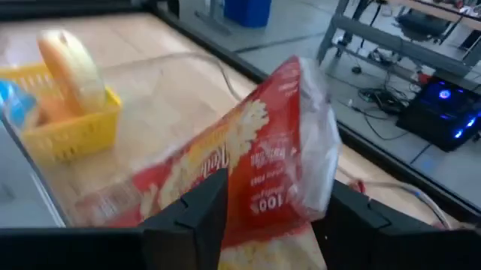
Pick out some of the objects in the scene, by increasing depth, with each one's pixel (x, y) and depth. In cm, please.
blue plastic package: [20, 107], 20.4 cm
bread bun: [68, 61], 20.6 cm
yellow plastic basket: [70, 140], 22.1 cm
bread bun: [52, 109], 24.0 cm
black computer tower: [446, 114], 195.4 cm

